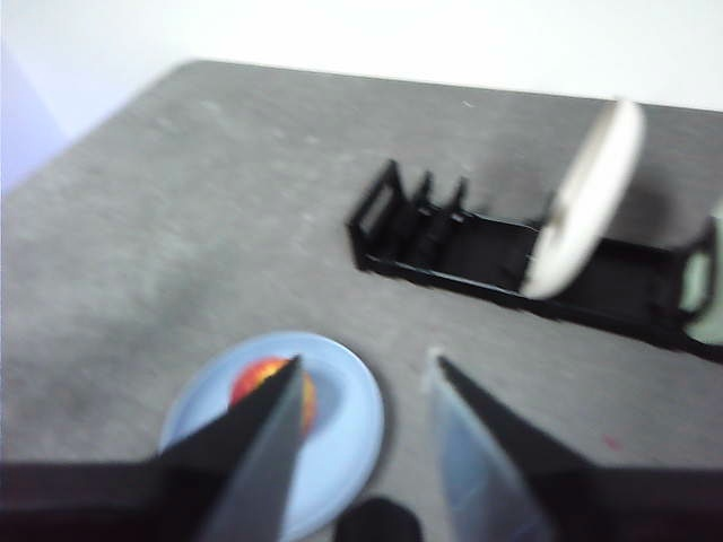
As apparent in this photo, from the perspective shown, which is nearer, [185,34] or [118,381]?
[118,381]

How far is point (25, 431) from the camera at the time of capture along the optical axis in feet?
1.70

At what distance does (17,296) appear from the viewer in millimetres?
648

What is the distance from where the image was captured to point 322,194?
2.302 ft

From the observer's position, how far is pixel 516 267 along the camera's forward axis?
54.9cm

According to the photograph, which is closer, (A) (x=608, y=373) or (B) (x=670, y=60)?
(A) (x=608, y=373)

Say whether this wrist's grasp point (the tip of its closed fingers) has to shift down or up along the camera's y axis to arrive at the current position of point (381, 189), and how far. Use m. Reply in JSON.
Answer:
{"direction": "up", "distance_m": 0.120}

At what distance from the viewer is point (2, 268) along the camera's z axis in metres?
0.69

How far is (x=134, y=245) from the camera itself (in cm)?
68.4

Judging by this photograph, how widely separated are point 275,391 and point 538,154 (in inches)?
26.25

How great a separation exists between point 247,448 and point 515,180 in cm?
63.9

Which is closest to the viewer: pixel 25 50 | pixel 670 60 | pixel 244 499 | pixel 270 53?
pixel 244 499

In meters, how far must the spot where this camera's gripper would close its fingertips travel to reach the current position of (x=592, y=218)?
0.32

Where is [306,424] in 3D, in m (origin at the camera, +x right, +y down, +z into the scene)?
(-0.060, 0.145, 0.477)

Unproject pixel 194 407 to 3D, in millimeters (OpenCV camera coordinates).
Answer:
(-174, 136, 506)

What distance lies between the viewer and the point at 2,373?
0.57 metres

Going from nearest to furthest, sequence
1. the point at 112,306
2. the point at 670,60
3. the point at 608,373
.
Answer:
the point at 608,373 → the point at 112,306 → the point at 670,60

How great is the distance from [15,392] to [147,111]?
55.8 centimetres

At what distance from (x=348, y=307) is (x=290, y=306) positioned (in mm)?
68

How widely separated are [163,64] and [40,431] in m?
0.84

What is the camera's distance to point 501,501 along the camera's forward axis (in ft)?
0.27

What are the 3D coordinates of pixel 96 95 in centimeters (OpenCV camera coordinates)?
(-67.1, -42.7, 125.5)

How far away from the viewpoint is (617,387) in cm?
46.9

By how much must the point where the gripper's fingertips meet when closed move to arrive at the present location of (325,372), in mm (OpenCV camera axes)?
(-45, 78, 382)

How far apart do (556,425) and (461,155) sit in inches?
15.76

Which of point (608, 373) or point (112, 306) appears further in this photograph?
point (112, 306)

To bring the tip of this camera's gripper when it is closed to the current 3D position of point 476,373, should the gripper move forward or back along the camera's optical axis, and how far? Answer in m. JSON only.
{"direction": "forward", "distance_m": 0.364}
